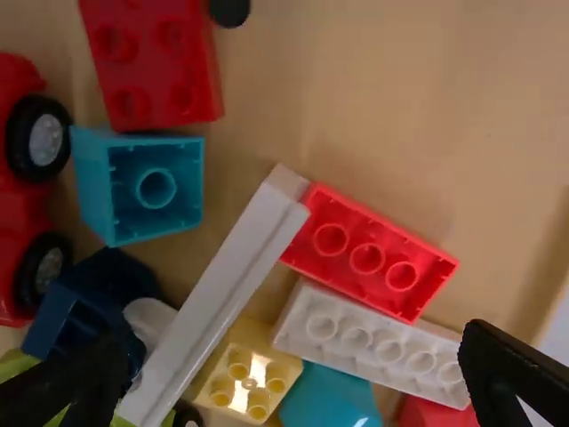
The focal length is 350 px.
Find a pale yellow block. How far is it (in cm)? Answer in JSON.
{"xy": [246, 374], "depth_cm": 13.6}
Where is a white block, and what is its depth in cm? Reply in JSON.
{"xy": [369, 342], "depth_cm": 14.0}
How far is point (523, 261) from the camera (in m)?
0.144
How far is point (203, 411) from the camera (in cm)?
17.2
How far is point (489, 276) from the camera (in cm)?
14.7
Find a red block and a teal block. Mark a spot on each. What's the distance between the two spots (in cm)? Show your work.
Red block: pixel (369, 252), depth ≈ 13.1 cm
Teal block: pixel (143, 187), depth ≈ 11.2 cm
Gap across the image ≈ 8.1 cm
Depth gap = 13.1 − 11.2 = 1.9 cm
Straight-line distance = √(gap across the image² + depth gap²) = √(8.1² + 1.9²) = 8.3 cm
